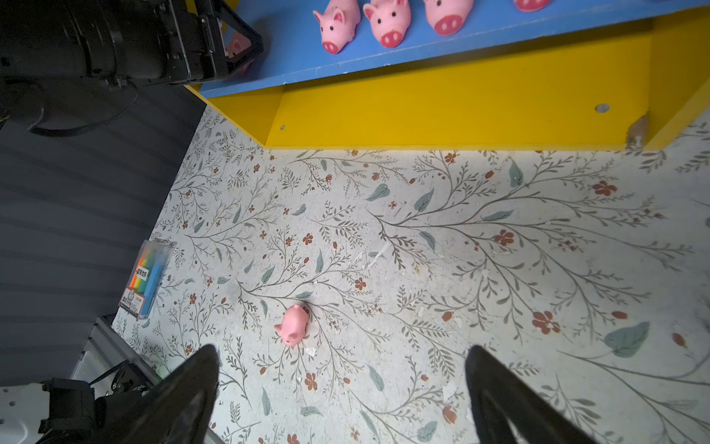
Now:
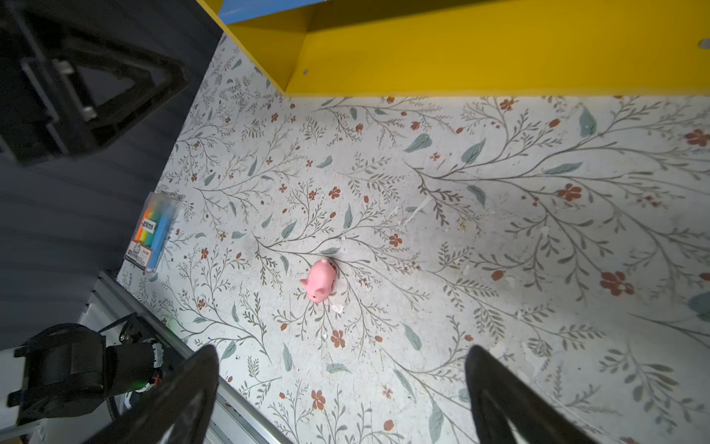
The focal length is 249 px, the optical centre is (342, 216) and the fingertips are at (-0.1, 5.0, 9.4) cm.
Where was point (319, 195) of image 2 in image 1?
[294, 242]
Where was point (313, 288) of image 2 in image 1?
[286, 333]
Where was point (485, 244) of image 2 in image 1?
[436, 286]
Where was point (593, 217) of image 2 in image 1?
[524, 260]
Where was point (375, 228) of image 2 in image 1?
[343, 272]
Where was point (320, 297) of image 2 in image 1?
[294, 341]
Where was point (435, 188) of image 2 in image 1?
[393, 234]
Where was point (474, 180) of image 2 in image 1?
[426, 226]
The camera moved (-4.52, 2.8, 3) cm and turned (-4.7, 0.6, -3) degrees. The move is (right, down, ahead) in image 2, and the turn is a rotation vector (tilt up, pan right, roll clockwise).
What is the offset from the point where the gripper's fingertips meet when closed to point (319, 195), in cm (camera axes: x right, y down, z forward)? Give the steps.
Match in image 1: (294, 242)
Lens distortion: small
With the camera's turn undone = (294, 242) rotated by (4.7, -0.6, 3) degrees = (291, 219)
Disparity in x = 291 - 319 = -28 px
Pixels from centre = 291 - 342 = -51 px
Depth = (focal length × move right - pixels from centre × move ahead) / disparity = (249 × (-4.52) - (-51) × 3) / (-28) = (-1125.48 - (-153)) / (-28) = -972.48 / (-28) = 34.7 cm
Right of the camera ≈ -3.2 cm
Down from the camera ≈ -2.6 cm
From the fingertips = (right, down, depth) - fingertips = (-3.2, -2.6, 34.7) - (-0.1, 5.0, 9.4) = (-3.1, -7.6, 25.3) cm
Between the fingers? no
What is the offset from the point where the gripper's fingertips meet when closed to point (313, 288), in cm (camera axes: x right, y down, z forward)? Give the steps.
Match in image 1: (286, 333)
Lens distortion: small
With the camera's turn undone = (286, 333) rotated by (4.7, -0.6, 3) degrees = (280, 306)
Disparity in x = 280 - 313 = -33 px
Pixels from centre = 280 - 342 = -62 px
Depth = (focal length × move right - pixels from centre × move ahead) / disparity = (249 × (-4.52) - (-62) × 3) / (-33) = (-1125.48 - (-186)) / (-33) = -939.48 / (-33) = 28.5 cm
Right of the camera ≈ -3.3 cm
Down from the camera ≈ 7.8 cm
From the fingertips = (right, down, depth) - fingertips = (-3.3, 7.8, 28.5) - (-0.1, 5.0, 9.4) = (-3.2, 2.8, 19.1) cm
Between the fingers? no
